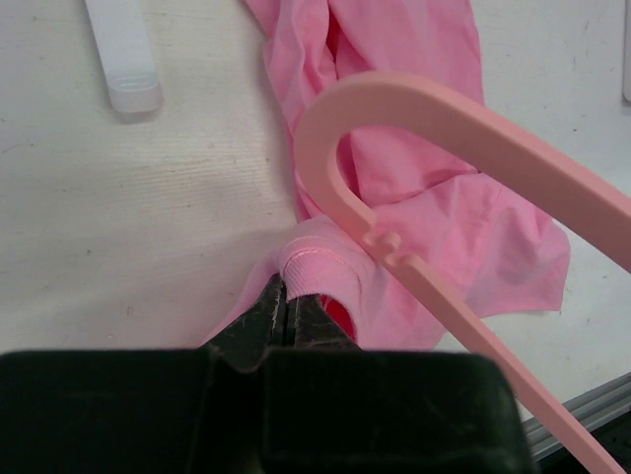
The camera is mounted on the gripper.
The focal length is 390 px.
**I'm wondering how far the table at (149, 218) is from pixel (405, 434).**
25 centimetres

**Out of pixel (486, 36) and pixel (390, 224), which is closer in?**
pixel (390, 224)

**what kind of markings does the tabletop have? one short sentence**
it has a faint wood grain with a few small dark specks.

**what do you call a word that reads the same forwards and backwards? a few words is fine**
a palindrome

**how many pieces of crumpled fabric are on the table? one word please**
one

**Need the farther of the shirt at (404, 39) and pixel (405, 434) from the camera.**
the shirt at (404, 39)

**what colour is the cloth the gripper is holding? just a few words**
bright pink

